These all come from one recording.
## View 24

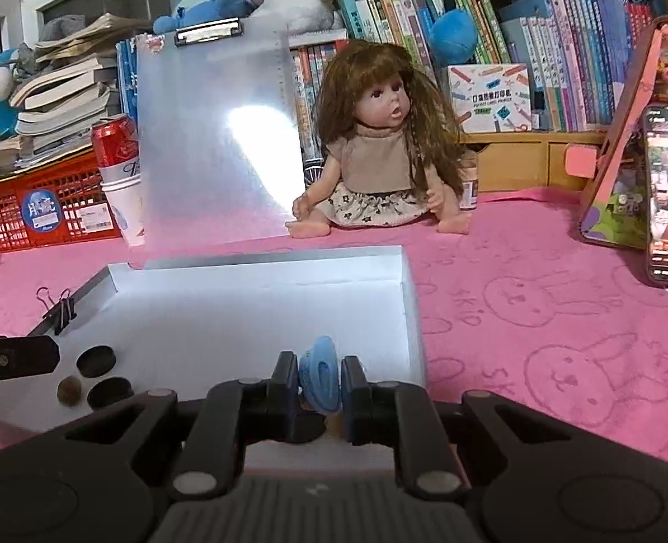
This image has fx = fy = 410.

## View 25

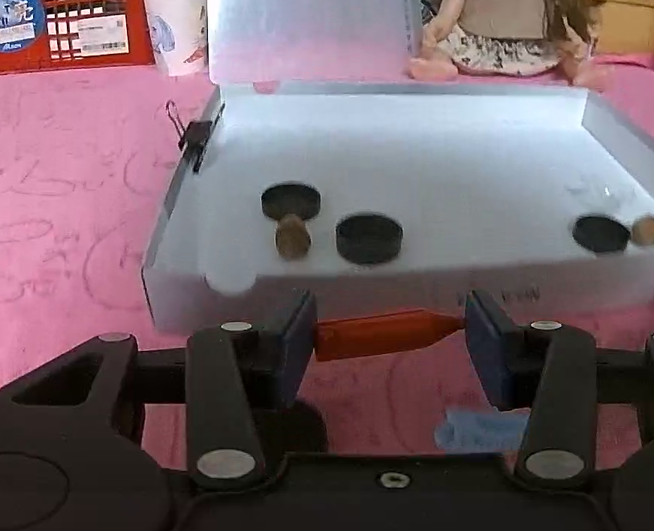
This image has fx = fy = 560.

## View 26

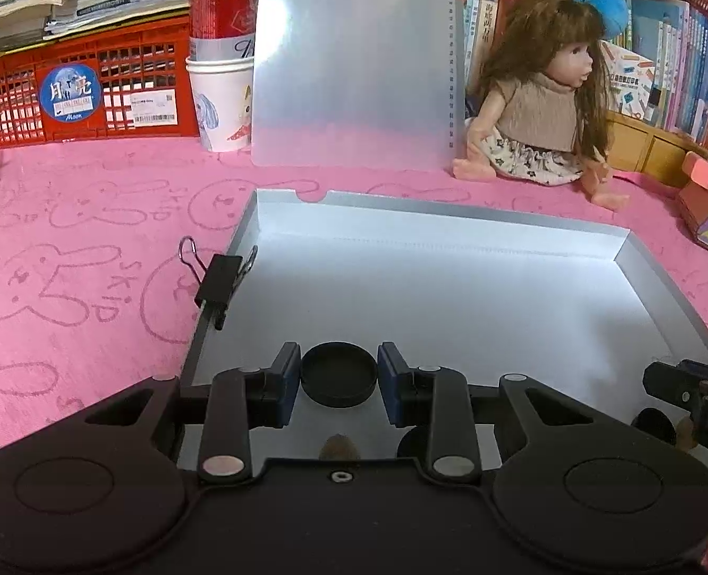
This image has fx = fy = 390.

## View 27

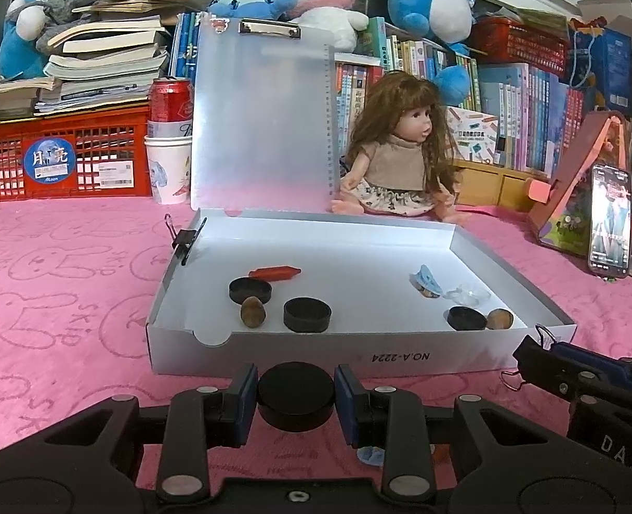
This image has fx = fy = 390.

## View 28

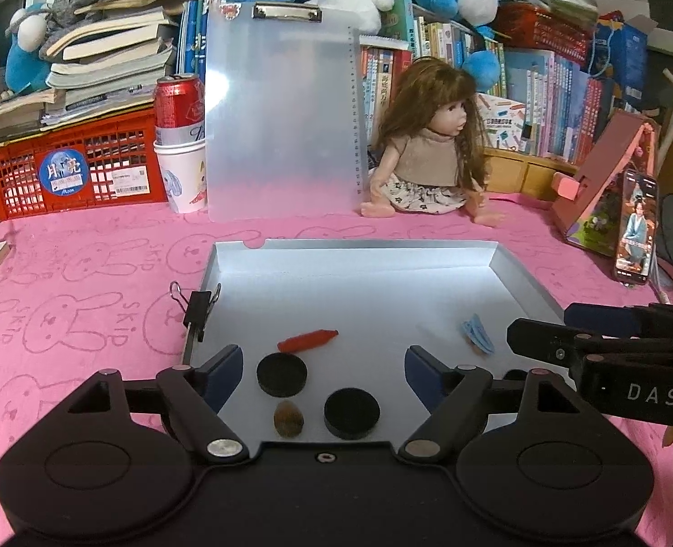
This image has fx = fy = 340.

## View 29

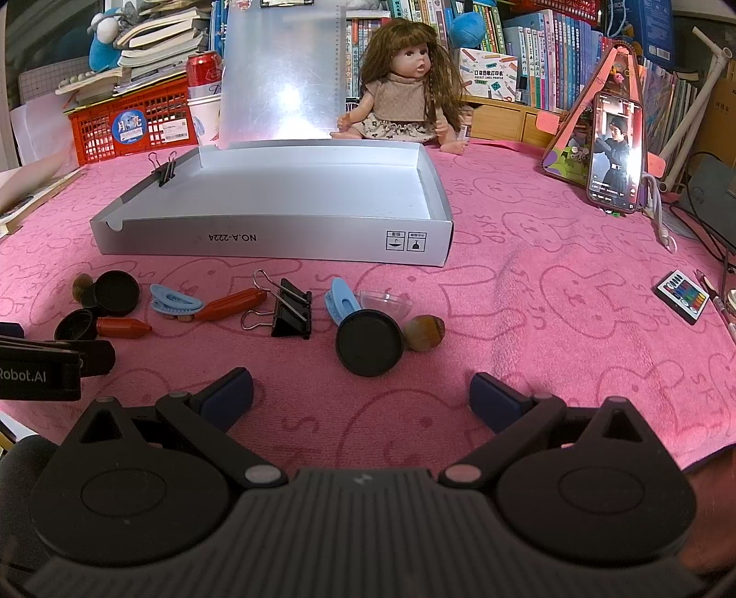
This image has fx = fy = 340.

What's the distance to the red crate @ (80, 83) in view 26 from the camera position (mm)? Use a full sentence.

The z-distance from the camera to the red crate @ (80, 83) in view 26 is 346 millimetres.

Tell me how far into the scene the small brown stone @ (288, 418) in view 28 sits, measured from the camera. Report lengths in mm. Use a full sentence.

The range from the camera to the small brown stone @ (288, 418) in view 28 is 181 millimetres.

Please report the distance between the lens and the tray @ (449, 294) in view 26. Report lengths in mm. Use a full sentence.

From the lens, the tray @ (449, 294) in view 26 is about 232 millimetres away.

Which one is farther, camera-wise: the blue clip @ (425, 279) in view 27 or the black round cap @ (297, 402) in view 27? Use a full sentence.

In terms of distance to the camera, between the blue clip @ (425, 279) in view 27 and the black round cap @ (297, 402) in view 27 the larger belongs to the blue clip.

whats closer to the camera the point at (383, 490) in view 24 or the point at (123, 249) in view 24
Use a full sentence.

Comparing how far the point at (383, 490) in view 24 and the point at (123, 249) in view 24 are from the camera, the nearer is the point at (383, 490) in view 24.

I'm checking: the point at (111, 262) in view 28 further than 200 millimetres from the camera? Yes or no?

yes

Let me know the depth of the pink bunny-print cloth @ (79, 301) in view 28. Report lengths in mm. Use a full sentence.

The estimated depth of the pink bunny-print cloth @ (79, 301) in view 28 from the camera is 254 millimetres.

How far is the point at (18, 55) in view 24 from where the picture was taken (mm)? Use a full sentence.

The range from the camera to the point at (18, 55) in view 24 is 544 millimetres.

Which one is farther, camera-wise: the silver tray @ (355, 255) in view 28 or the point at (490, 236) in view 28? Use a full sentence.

Seen from the camera, of the silver tray @ (355, 255) in view 28 and the point at (490, 236) in view 28 the further one is the point at (490, 236) in view 28.

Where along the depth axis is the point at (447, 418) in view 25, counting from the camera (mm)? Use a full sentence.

The depth of the point at (447, 418) in view 25 is 184 millimetres.

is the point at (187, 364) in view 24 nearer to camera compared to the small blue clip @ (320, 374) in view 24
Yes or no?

no

